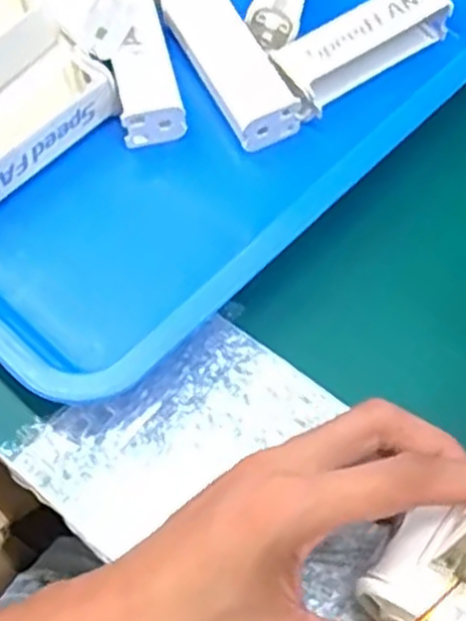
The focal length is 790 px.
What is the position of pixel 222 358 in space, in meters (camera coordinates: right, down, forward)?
(-0.005, 0.023, 0.371)

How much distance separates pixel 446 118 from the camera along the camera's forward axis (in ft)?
1.44

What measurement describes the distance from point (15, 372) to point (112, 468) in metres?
0.06

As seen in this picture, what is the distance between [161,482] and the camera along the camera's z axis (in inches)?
13.67

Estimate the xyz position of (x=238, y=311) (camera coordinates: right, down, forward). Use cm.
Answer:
(0.3, 0.1, 38.7)

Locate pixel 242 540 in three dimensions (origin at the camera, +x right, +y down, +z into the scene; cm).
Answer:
(0.3, 7.8, 26.3)

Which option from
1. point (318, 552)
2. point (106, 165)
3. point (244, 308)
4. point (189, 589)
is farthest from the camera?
point (106, 165)

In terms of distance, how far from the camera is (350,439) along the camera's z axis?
0.971ft

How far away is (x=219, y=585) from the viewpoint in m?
0.26

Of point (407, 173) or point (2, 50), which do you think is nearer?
point (2, 50)

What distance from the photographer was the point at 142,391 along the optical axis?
0.36 metres

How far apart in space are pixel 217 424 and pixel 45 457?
7.9 centimetres

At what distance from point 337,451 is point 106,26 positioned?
25.4cm

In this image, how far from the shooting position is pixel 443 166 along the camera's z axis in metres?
0.45

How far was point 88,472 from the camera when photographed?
347 millimetres

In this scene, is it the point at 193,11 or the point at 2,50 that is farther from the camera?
the point at 193,11

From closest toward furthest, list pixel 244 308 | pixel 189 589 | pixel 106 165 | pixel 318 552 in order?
pixel 189 589 < pixel 318 552 < pixel 244 308 < pixel 106 165

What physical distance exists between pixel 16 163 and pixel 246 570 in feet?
0.78

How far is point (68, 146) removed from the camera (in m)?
0.42

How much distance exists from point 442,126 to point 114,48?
180 millimetres

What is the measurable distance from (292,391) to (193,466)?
0.06m

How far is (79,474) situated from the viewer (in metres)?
0.35
